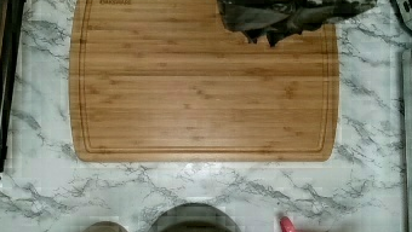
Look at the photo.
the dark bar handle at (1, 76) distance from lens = 51.0 centimetres
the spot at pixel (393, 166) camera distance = 61.0 centimetres
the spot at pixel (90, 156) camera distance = 57.0 centimetres
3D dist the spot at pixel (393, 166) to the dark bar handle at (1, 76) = 60.5 centimetres
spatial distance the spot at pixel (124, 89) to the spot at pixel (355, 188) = 39.8 centimetres
